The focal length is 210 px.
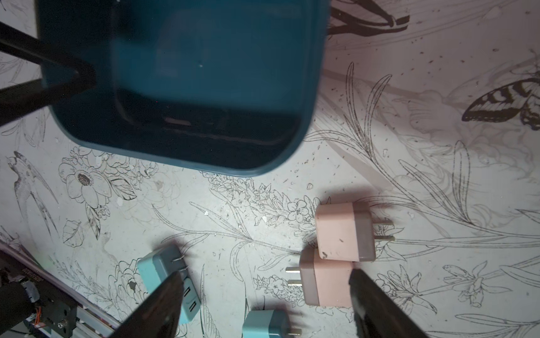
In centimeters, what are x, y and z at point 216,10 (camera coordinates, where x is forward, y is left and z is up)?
(19.7, 5.1, 14.1)

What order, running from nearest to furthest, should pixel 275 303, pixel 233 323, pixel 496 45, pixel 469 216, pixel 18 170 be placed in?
pixel 496 45 < pixel 469 216 < pixel 275 303 < pixel 233 323 < pixel 18 170

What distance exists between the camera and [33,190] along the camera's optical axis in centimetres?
32.3

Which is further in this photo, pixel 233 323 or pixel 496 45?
pixel 233 323

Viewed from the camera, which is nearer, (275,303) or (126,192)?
(275,303)

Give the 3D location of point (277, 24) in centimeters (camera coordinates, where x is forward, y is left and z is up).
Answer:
(18.4, -0.6, 11.9)

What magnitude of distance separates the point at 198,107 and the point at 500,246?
285 millimetres

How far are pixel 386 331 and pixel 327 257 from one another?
4.56 inches

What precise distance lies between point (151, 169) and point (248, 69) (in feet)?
0.527

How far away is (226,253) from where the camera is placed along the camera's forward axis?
24.3 centimetres

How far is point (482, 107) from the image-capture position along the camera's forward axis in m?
0.157

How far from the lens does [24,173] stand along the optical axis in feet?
1.059

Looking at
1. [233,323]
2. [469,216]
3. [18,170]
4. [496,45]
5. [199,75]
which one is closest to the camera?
[496,45]

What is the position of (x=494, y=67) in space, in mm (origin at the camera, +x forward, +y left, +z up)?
(151, -160, 68)

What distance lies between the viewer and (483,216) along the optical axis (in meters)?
0.169

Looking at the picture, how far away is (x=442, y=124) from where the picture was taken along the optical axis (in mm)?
165

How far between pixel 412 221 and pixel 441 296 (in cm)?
6.7

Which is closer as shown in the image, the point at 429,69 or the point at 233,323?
the point at 429,69

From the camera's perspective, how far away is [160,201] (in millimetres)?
257

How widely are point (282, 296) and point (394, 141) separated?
0.184 m

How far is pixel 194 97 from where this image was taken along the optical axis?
218 mm

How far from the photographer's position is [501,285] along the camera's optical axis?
0.174m

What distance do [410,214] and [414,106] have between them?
0.273ft
